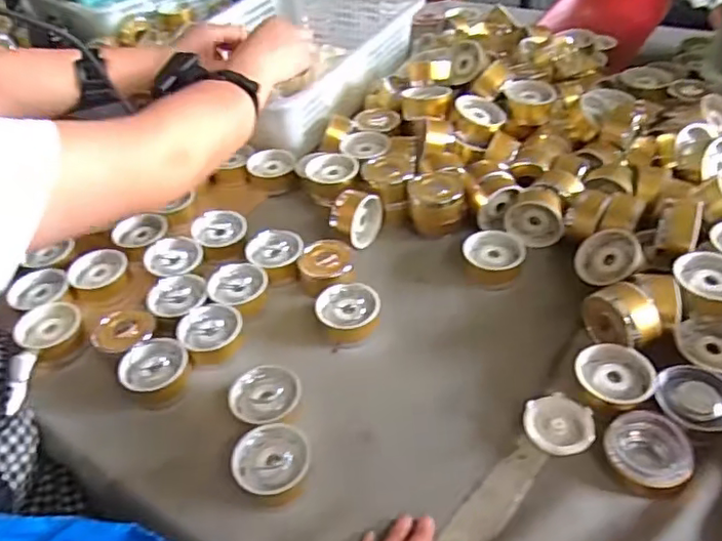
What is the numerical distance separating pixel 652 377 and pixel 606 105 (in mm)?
433

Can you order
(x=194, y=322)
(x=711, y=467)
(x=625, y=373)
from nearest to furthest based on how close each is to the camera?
(x=711, y=467) → (x=625, y=373) → (x=194, y=322)

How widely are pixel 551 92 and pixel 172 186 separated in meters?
0.569

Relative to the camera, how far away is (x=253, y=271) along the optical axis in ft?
2.357

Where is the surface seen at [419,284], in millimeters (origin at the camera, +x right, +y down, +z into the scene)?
(71, 17, 737)

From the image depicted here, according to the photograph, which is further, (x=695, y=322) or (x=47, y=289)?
(x=47, y=289)

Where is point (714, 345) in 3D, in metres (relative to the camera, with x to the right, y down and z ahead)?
(0.347, 0.074, 0.602)

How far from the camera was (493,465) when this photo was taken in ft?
1.827

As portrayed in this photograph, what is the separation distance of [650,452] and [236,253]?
0.512 metres

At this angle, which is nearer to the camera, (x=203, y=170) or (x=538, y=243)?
(x=203, y=170)

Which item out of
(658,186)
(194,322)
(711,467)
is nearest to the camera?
(711,467)

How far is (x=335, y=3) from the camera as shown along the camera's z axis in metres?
1.386

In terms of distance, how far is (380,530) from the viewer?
0.508 meters

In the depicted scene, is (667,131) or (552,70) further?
(552,70)

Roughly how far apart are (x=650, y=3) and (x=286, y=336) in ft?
3.022

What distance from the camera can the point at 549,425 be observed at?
0.572 meters

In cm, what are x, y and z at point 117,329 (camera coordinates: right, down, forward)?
(-27.1, 6.5, 67.0)

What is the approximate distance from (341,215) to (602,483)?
16.44 inches

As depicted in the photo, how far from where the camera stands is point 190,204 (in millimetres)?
855

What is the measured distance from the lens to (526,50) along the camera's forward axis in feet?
3.199

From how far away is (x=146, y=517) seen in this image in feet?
1.862

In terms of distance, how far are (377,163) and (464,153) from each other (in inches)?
4.92

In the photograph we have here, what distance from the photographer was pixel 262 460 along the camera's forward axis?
54.4 centimetres
